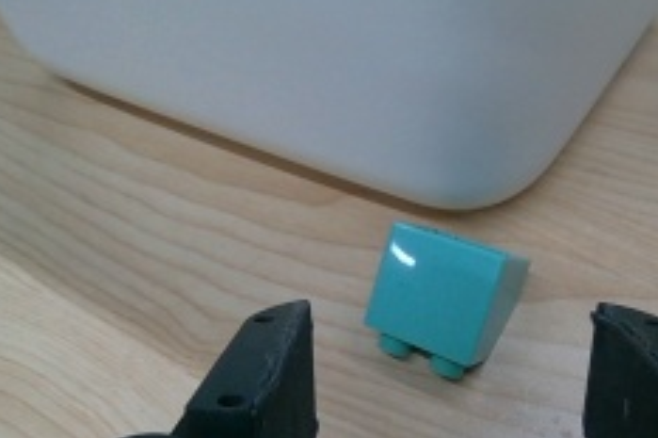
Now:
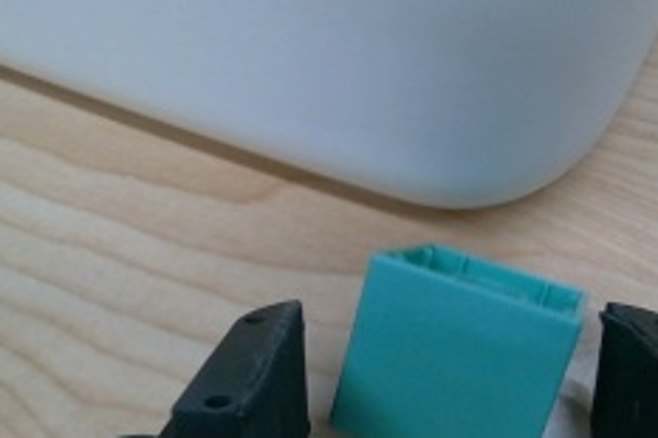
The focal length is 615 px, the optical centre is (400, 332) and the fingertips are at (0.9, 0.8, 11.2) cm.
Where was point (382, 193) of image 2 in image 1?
[405, 199]
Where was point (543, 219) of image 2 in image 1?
[512, 220]
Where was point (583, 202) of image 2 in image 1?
[540, 210]
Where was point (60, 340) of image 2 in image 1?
[198, 283]
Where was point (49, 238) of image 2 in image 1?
[191, 224]
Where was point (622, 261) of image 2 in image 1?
[561, 247]
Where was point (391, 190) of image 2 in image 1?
[410, 196]
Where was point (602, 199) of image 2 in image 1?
[553, 208]
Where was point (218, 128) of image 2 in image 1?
[298, 153]
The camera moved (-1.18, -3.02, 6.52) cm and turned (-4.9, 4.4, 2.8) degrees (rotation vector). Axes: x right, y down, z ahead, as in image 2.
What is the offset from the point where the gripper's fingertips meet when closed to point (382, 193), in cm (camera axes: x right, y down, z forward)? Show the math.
Same point in image 1: (405, 199)
Lens distortion: small
Without the rotation = (405, 199) rotated by (4.9, -4.4, -2.8) degrees = (349, 143)
Disparity in y = 143 - 193 = -50 px
Pixels from centre = 143 - 332 = -189 px
Depth = (focal length × move down - pixels from centre × move ahead) / disparity = (615 × (-3.02) - (-189) × 6.52) / (-50) = (-1857.3 - (-1232.28)) / (-50) = -625.02 / (-50) = 12.5 cm
Right of the camera = (x - centre x) × depth / focal length = (382 - 400) × 12.5 / 615 = -0.4 cm
Down from the camera = (y - centre y) × depth / focal length = (193 - 332) × 12.5 / 615 = -2.8 cm
From the fingertips = (right, down, depth) - fingertips = (-0.4, -2.8, 12.5) - (0.9, 0.8, 11.2) = (-1.3, -3.6, 1.3) cm
Between the fingers? no
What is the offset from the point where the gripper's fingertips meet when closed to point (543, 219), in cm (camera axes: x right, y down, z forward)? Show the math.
Same point in image 1: (512, 220)
Lens distortion: small
Without the rotation = (512, 220) rotated by (4.9, -4.4, -2.8) degrees = (459, 162)
Disparity in x = 459 - 543 = -84 px
Pixels from centre = 459 - 400 = 59 px
Depth = (focal length × move right - pixels from centre × move ahead) / disparity = (615 × (-1.18) - 59 × 6.52) / (-84) = (-725.7 - 384.68) / (-84) = -1110.38 / (-84) = 13.2 cm
Right of the camera = (x - centre x) × depth / focal length = (543 - 400) × 13.2 / 615 = 3.1 cm
Down from the camera = (y - centre y) × depth / focal length = (219 - 332) × 13.2 / 615 = -2.4 cm
From the fingertips = (right, down, depth) - fingertips = (3.1, -2.4, 13.2) - (0.9, 0.8, 11.2) = (2.2, -3.2, 2.0) cm
Between the fingers? no
